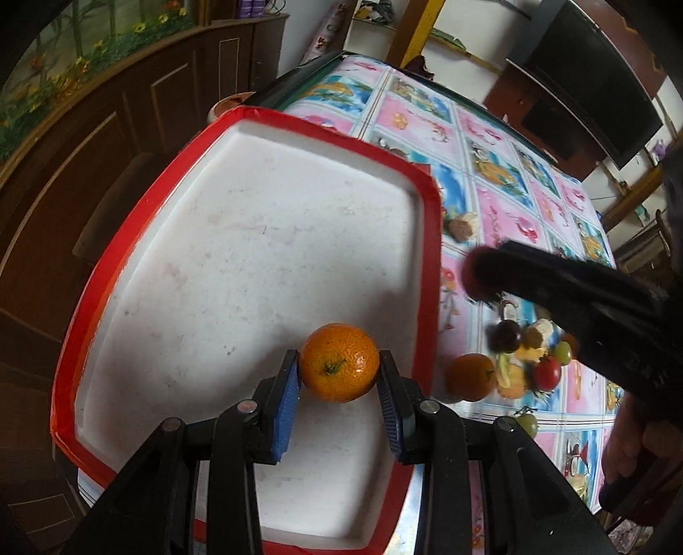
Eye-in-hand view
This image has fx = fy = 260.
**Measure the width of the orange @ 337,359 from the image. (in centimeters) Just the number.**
3.2

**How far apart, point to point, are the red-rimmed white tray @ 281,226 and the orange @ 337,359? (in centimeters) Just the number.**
11.4

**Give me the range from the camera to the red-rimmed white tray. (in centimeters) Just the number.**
17.8

